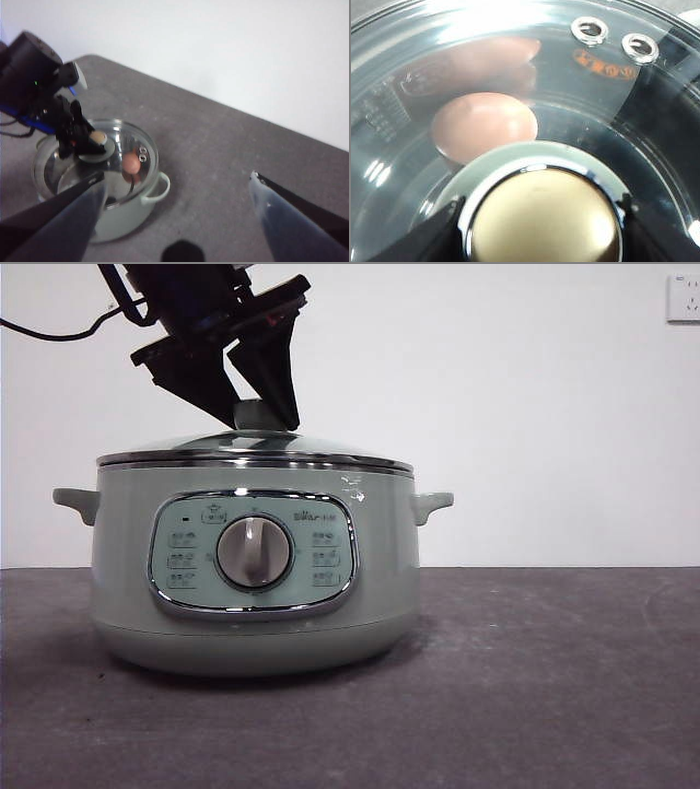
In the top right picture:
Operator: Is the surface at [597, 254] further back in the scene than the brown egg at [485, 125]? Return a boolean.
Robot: false
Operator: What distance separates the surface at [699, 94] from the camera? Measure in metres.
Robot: roughly 0.198 metres
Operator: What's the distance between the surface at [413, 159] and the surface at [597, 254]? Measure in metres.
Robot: roughly 0.136 metres
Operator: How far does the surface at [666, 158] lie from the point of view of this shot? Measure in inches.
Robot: roughly 8.6 inches
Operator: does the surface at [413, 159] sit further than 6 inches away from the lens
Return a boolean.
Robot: true
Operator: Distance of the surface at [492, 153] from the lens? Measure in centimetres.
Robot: roughly 14.3 centimetres
